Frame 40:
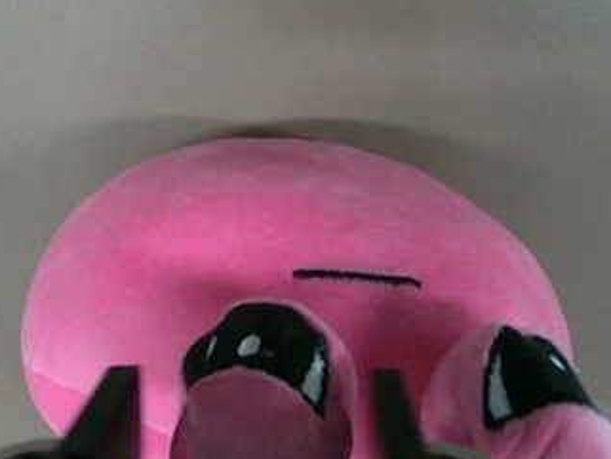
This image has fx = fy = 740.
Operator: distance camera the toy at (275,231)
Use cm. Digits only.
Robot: 20.3
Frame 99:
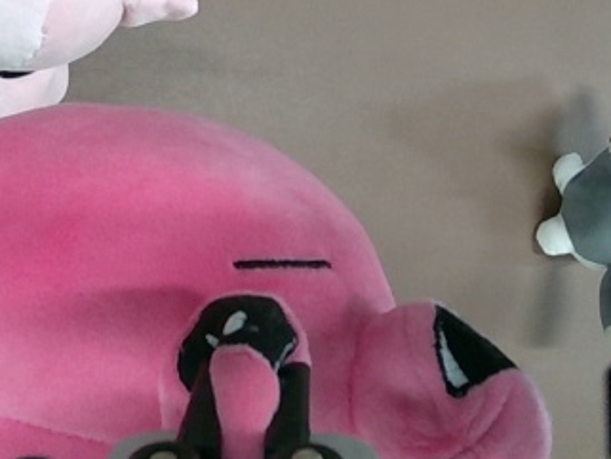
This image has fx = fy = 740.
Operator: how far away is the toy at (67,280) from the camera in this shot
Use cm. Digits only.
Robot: 17.6
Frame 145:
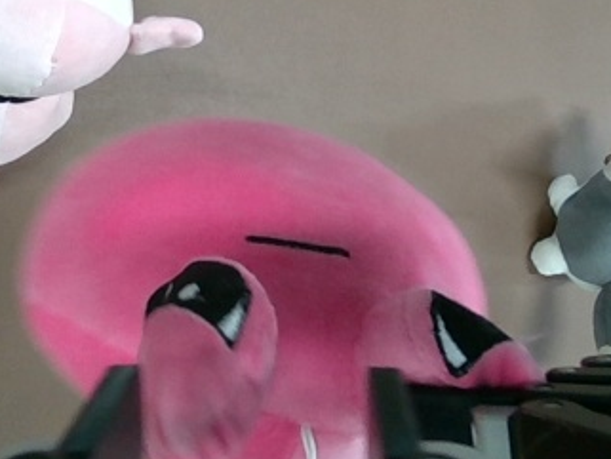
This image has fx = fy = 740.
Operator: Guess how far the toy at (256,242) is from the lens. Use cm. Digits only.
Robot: 24.9
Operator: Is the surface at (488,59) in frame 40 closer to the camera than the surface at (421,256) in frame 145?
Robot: No.
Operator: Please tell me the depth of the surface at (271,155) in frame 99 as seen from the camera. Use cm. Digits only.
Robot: 20.8
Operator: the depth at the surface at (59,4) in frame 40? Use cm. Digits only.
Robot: 27.6
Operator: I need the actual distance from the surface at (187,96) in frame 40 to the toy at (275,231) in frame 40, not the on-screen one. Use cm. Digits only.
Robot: 11.0
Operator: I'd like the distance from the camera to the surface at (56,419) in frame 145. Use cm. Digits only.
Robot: 52.7
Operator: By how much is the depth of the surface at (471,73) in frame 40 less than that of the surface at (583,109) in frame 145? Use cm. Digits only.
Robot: 50.4
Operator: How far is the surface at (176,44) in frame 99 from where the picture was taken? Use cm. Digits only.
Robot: 52.8
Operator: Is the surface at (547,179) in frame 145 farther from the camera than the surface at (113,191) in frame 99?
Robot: Yes.
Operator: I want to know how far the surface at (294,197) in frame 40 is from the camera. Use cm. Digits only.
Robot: 21.1
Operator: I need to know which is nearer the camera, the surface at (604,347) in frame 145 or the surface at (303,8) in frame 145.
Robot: surface at (303,8) in frame 145
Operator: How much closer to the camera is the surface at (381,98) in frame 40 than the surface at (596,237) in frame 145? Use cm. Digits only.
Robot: 43.1
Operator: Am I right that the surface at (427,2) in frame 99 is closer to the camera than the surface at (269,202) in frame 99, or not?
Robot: No.
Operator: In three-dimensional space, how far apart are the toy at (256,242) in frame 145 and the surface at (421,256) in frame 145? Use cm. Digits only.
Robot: 5.6
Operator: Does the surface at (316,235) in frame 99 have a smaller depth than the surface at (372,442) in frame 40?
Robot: No.
